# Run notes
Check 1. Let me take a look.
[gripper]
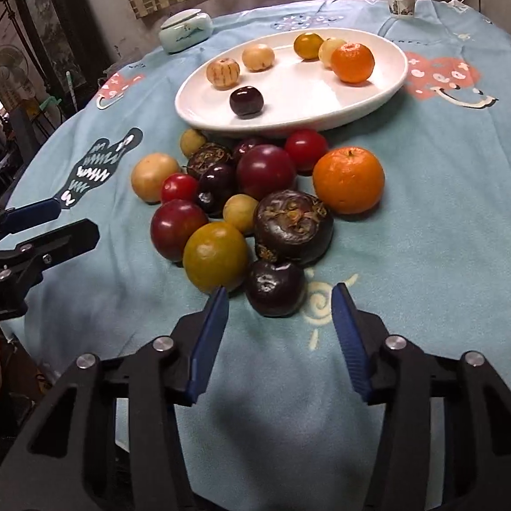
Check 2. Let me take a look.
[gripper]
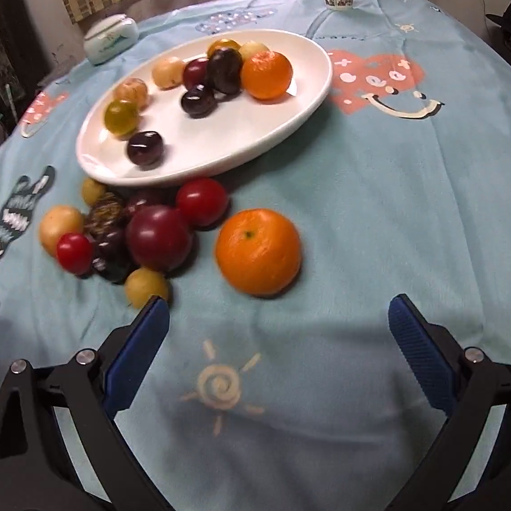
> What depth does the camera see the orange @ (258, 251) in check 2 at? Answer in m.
0.126 m
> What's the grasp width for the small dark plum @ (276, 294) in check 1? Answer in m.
0.032 m
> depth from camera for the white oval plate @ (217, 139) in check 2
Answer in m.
0.213 m
